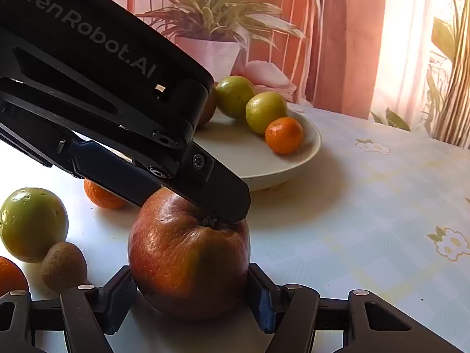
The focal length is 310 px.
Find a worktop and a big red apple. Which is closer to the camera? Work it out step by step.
Worktop: pixel (392, 243), depth ~ 18.4 cm
Big red apple: pixel (189, 255), depth ~ 10.8 cm
Depths: 10.8 < 18.4
Closer to the camera: big red apple
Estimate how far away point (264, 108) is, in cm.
28.8
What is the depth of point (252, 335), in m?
0.14
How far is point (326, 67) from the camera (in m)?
0.48
